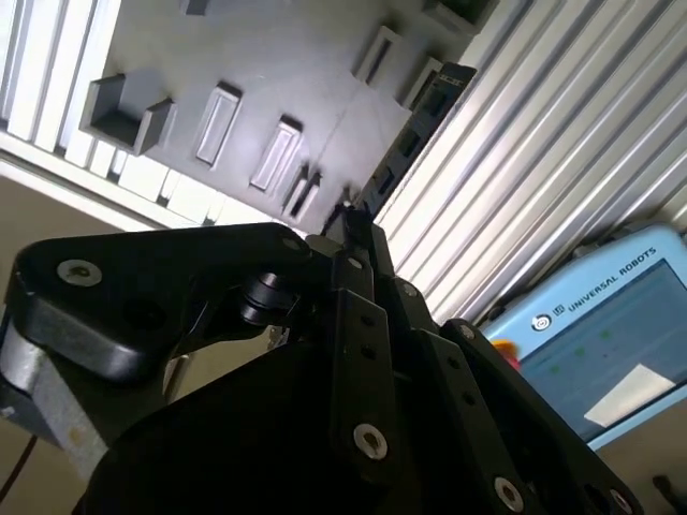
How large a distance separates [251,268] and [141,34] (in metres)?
0.256

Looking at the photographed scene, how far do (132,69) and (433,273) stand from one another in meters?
0.280

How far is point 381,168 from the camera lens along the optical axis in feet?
0.537

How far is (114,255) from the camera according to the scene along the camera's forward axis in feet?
0.255

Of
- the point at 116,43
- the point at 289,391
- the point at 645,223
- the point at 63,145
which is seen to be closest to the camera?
the point at 289,391

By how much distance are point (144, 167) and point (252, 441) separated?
0.307 meters

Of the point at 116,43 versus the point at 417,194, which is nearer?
the point at 116,43

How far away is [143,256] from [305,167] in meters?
0.247

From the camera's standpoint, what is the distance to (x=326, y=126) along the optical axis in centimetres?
30.5

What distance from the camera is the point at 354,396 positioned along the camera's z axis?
69 millimetres

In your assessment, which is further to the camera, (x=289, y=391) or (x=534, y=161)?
(x=534, y=161)

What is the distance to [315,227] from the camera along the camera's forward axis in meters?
0.342

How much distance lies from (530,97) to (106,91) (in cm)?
28.9

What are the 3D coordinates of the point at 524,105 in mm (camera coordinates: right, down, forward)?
(133, -111, 309)

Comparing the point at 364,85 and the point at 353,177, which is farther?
the point at 353,177

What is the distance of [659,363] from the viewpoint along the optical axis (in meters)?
0.400

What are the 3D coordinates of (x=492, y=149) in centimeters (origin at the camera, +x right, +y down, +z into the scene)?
(11.5, -8.2, 32.5)

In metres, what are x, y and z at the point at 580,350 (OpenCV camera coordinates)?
(0.218, 0.086, 0.385)

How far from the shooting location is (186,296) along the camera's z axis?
0.078 m

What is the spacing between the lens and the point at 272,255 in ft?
0.333

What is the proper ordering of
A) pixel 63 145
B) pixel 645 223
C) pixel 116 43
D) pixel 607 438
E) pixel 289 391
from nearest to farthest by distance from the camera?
1. pixel 289 391
2. pixel 116 43
3. pixel 63 145
4. pixel 645 223
5. pixel 607 438

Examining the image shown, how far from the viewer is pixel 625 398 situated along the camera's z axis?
42.1 centimetres

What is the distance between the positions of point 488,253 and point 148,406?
13.51 inches
